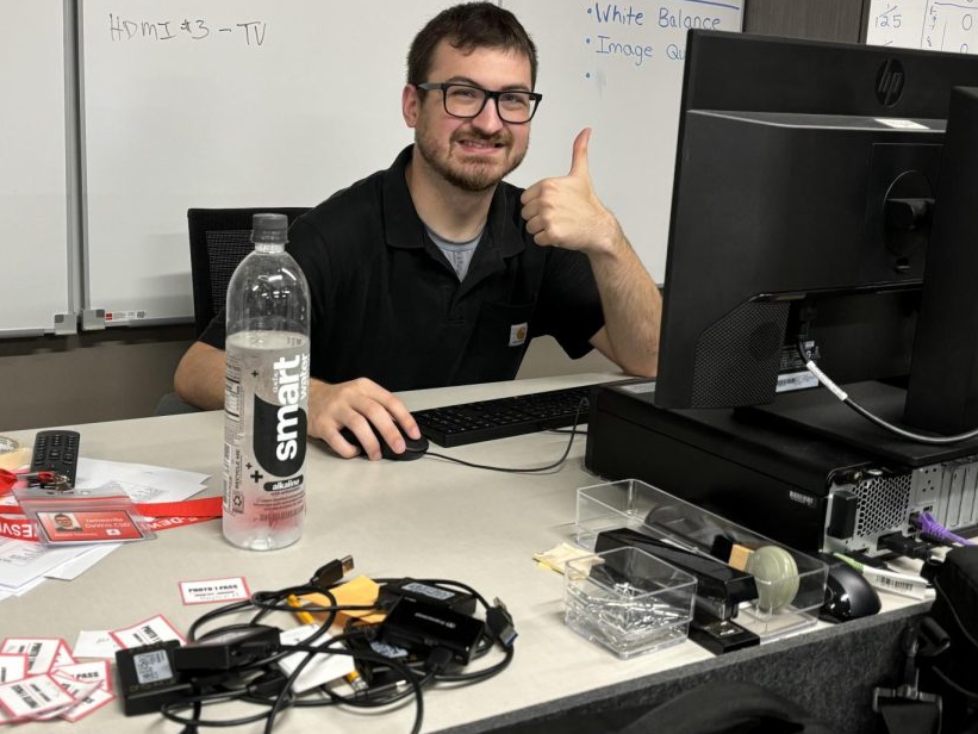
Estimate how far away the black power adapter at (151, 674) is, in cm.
76.7
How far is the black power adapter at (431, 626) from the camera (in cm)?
83.8
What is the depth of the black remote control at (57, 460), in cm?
123.2
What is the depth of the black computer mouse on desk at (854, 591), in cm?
93.9
